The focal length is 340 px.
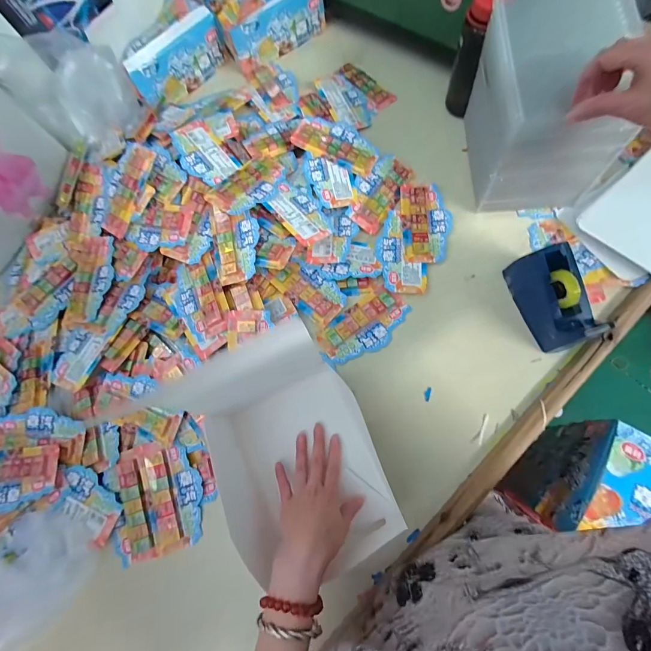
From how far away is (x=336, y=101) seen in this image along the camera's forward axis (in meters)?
0.631

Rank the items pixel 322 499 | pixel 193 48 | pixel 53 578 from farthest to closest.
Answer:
pixel 193 48 → pixel 53 578 → pixel 322 499

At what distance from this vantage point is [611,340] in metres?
0.458

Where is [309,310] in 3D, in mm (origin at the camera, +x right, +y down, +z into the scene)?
(-25, -24, 528)

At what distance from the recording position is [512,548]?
12.68 inches

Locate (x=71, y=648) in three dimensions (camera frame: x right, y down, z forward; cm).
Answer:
(-32.9, 41.9, 43.5)

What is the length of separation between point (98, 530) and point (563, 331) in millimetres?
675

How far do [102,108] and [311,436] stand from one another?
2.191ft

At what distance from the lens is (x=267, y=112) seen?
2.090 feet

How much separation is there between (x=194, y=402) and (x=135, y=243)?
0.916ft

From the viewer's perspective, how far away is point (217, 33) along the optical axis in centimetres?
64.8

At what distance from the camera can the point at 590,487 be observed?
1.692 feet

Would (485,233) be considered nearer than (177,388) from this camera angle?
No

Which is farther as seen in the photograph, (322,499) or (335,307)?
(335,307)

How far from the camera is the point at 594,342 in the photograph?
0.463m

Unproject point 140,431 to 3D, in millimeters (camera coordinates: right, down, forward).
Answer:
(-264, 152, 479)

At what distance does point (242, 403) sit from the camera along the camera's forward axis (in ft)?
1.559

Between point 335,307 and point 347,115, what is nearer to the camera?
point 335,307

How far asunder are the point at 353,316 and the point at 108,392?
384 millimetres

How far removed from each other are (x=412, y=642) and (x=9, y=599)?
20.05 inches

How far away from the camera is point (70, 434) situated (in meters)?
0.482

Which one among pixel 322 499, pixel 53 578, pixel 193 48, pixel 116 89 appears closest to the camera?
pixel 322 499

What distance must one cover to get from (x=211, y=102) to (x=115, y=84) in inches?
6.19
